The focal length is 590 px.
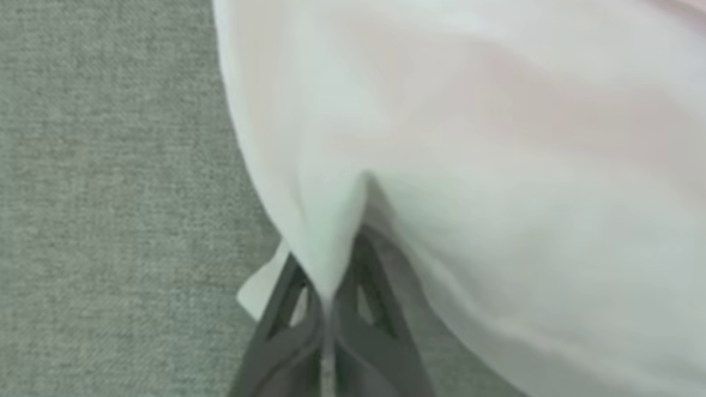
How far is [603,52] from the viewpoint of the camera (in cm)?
11.4

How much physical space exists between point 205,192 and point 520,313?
0.065m

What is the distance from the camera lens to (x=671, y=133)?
0.365ft

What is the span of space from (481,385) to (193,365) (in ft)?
0.185

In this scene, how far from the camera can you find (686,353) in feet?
0.348

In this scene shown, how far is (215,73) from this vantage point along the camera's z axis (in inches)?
4.61

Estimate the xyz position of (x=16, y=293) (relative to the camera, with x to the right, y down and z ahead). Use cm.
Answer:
(-6.9, 1.9, 11.4)

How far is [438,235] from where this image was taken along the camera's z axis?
0.107 metres

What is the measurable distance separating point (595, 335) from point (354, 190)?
5.2 centimetres

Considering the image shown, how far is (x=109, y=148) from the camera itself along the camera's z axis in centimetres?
11.6

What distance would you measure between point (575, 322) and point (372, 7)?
0.072 metres

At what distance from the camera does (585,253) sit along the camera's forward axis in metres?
0.106

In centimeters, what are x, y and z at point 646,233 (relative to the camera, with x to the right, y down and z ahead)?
(5.3, 0.6, 10.7)

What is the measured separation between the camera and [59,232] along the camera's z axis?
115 millimetres

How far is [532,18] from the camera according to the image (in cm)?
11.6

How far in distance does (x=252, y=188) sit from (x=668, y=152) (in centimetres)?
7.9

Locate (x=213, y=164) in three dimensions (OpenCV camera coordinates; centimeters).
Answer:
(-2.8, -0.7, 11.5)
